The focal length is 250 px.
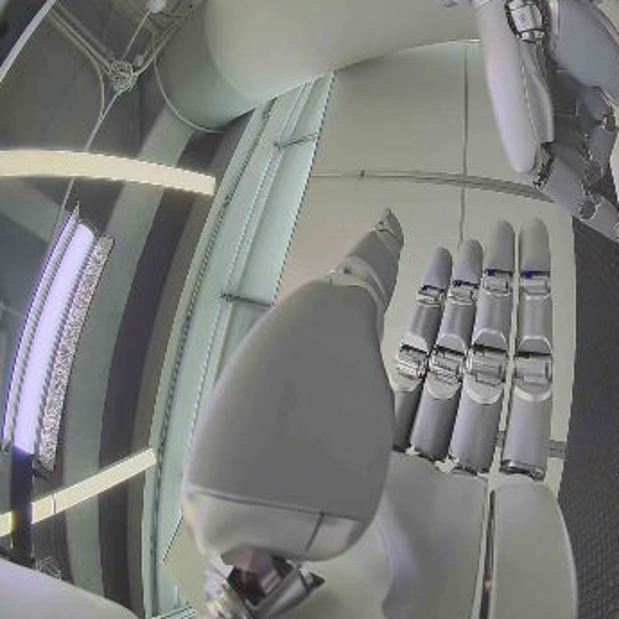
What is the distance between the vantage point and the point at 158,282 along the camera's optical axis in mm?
1731

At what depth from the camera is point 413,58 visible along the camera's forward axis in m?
1.061

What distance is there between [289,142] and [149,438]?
214.3 centimetres

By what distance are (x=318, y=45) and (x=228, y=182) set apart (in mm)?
1000

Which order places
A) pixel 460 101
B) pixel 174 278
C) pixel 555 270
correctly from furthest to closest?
pixel 174 278 → pixel 460 101 → pixel 555 270

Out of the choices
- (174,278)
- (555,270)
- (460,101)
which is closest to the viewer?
(555,270)

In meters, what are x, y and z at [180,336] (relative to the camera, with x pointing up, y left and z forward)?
(-0.148, 0.922, 1.633)

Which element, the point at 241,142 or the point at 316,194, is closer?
the point at 316,194

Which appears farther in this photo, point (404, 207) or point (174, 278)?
point (174, 278)

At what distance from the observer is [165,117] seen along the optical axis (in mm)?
1554

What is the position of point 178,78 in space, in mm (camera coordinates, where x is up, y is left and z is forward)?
(1215, 945, 1269)

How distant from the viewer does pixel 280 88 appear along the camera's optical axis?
4.418 feet

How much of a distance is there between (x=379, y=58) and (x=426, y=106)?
52.6 centimetres

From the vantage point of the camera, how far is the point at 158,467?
5.006 feet

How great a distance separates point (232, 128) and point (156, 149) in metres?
0.621

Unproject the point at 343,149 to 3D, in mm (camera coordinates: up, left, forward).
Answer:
(680, -159, 1185)

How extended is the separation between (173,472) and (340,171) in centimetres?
202.9

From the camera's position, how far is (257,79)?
128.2 centimetres

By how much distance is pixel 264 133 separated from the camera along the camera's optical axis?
1865 millimetres

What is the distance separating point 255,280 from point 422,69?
62.94 inches

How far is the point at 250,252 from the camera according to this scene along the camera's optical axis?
6.390 feet

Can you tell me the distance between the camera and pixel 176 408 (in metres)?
1.647
